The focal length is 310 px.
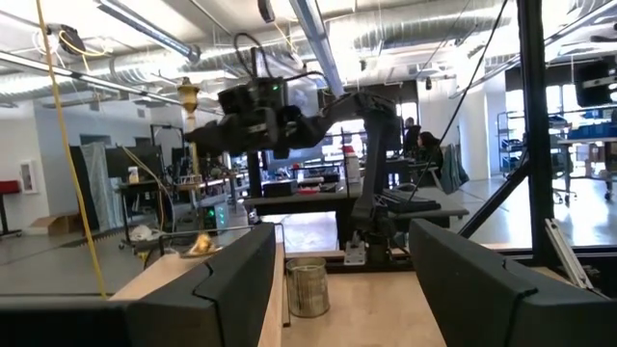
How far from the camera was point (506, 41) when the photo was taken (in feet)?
13.755

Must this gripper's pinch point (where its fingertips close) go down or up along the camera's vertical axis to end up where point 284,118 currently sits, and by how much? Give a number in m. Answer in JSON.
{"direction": "up", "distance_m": 0.130}

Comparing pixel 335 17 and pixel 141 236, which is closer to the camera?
pixel 335 17

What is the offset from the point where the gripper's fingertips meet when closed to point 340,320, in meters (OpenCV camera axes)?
(0.042, 0.233, 0.434)

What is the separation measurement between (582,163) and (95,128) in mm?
7186

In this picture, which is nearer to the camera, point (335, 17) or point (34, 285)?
point (34, 285)

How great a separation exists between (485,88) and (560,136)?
128.2 cm

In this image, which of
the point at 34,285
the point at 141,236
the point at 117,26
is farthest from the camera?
the point at 141,236

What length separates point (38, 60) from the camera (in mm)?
3989

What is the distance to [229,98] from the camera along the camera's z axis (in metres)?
0.511

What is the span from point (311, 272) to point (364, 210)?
0.249m

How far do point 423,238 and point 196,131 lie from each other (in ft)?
1.362

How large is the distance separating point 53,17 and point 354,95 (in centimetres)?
425.4

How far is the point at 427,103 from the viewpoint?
5078mm

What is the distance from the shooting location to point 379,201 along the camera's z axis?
0.770 m

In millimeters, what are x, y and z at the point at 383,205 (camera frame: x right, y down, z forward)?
(177, 72, 769)

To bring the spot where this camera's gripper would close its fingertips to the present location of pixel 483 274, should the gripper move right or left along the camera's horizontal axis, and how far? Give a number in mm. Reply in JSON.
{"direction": "right", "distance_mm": 27}

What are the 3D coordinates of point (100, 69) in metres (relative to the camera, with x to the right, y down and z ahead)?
(-2.902, -1.472, 4.258)

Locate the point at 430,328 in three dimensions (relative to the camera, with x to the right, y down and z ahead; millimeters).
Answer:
(192, 244, 499)

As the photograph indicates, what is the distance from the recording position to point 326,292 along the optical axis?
1.909 ft

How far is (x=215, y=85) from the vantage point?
495.7 centimetres

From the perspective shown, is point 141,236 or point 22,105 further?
point 22,105

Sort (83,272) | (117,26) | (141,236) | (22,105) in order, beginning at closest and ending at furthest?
(83,272), (117,26), (141,236), (22,105)

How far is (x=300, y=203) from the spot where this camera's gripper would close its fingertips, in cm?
103.5

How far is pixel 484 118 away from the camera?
16.467 feet

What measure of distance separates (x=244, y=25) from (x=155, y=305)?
14.409ft

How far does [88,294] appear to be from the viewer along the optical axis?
107.69 inches
